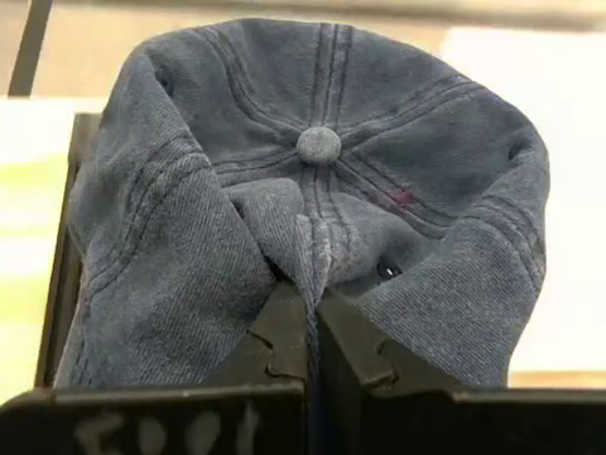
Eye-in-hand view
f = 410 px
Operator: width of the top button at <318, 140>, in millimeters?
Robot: approximately 19mm
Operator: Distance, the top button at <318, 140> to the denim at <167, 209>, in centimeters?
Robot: approximately 8.5cm
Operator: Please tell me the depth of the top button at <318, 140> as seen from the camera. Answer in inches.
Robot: approximately 7.0in
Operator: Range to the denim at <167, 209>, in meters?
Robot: approximately 0.120m
